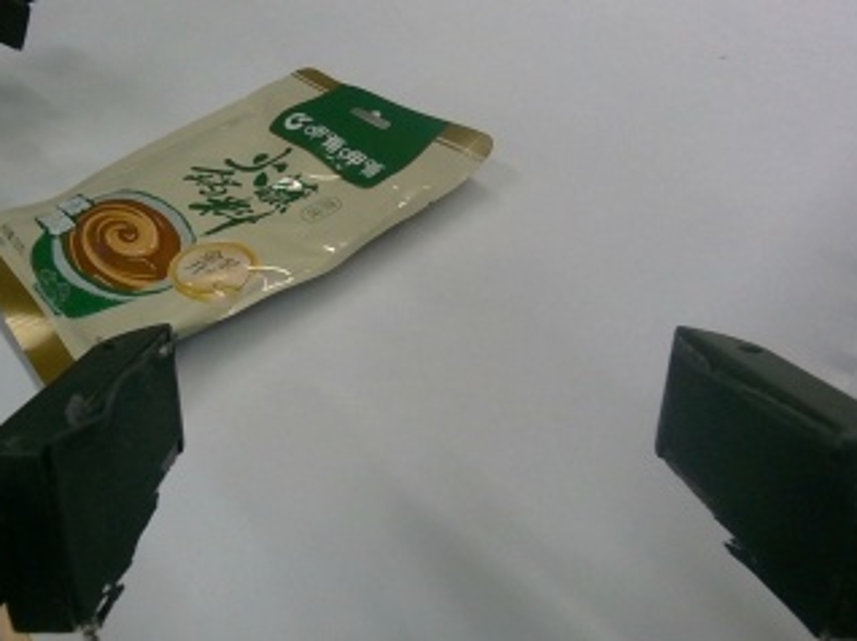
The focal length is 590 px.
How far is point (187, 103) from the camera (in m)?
0.29
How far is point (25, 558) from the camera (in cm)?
6.4
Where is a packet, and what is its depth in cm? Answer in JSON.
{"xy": [235, 208], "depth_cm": 22.7}
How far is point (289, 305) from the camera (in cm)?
21.1
